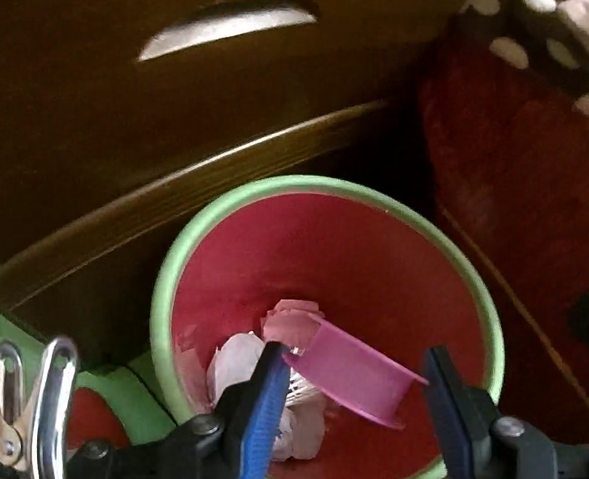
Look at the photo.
Q1. So is the spot at pixel x=513, y=63 further from the camera than 100mm, would you say? (Y/N)
A1. Y

Q2. How far away from the viewer does the spot at pixel x=475, y=455 sit? Roughly is fine.
A2. 62mm

Q3. Say how far the spot at pixel x=327, y=237 is from the spot at pixel x=339, y=372. Roughly is fine.
A3. 260mm

Q4. Is the spot at pixel x=223, y=34 out past 90mm from the camera? (Y/N)
A4. Y

Q5. Could you estimate how far the spot at pixel x=327, y=237 is from the camera? Roughly is fine.
A5. 354mm

Q6. The spot at pixel x=339, y=372 or the spot at pixel x=581, y=461, farther from camera?
A6. the spot at pixel x=339, y=372

Q7. distance from camera to the spot at pixel x=96, y=131? Roughly is fine.
A7. 164mm

